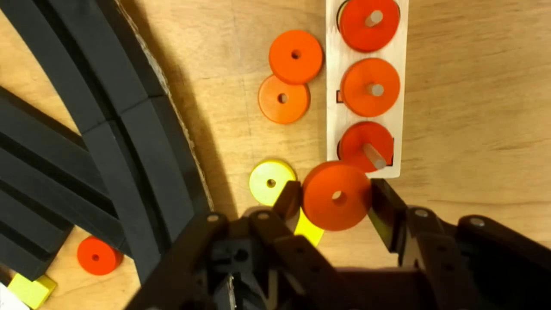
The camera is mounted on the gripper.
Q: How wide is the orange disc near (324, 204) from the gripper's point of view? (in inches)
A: 1.3 inches, roughly.
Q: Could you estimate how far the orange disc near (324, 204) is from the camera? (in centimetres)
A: The orange disc near (324, 204) sits about 15.7 centimetres away.
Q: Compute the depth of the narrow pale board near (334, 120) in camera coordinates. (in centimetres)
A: Roughly 22.7 centimetres from the viewpoint.
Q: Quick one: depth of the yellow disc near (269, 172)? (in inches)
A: About 9.6 inches.
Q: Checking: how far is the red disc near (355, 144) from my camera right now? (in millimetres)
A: 220 millimetres or so.
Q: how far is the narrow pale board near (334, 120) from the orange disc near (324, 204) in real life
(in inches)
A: About 3.5 inches apart.
